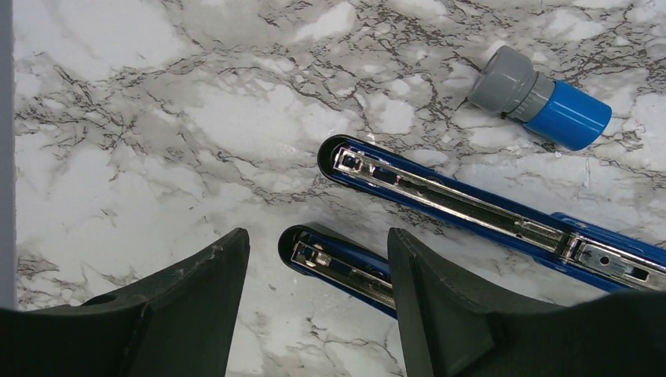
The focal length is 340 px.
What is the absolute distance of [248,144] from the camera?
229 millimetres

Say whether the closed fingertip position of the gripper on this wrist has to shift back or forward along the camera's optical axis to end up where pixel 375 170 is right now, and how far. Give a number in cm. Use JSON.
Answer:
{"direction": "forward", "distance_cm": 4.1}

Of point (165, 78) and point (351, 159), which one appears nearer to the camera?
point (351, 159)

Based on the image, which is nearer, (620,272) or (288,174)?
(620,272)

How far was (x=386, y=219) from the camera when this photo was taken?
0.710ft

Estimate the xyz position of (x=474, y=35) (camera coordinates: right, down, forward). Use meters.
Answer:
(0.082, -0.092, 0.199)

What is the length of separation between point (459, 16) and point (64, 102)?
11.21 inches

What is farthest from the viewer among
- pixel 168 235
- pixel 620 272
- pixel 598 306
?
pixel 168 235

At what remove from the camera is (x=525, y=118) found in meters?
0.179

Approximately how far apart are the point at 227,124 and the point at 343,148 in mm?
91

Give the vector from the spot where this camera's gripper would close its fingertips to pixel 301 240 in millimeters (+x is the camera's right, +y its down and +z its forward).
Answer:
(-13, 9, 50)

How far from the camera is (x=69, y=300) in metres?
0.266

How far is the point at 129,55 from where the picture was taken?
0.786 ft

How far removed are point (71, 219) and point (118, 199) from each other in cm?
4.5

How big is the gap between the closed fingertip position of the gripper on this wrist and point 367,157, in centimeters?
6.0

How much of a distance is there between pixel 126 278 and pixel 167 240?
0.048 metres

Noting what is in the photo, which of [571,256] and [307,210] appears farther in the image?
[307,210]

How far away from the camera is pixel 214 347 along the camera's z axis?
0.104 meters

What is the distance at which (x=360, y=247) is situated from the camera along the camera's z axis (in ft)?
0.688

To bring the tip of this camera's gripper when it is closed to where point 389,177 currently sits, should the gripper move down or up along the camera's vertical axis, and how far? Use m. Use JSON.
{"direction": "up", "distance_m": 0.027}

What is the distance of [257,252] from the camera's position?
0.767ft

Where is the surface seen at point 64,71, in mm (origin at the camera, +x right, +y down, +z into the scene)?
(-202, -90, 250)

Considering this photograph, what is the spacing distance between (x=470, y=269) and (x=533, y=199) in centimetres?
5.6

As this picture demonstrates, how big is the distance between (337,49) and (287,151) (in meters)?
0.072

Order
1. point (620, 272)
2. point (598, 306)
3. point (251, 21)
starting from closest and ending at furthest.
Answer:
point (598, 306) → point (620, 272) → point (251, 21)

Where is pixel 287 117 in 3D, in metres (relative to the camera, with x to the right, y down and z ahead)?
(-0.032, -0.049, 0.222)

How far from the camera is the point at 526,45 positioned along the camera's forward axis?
0.194 m
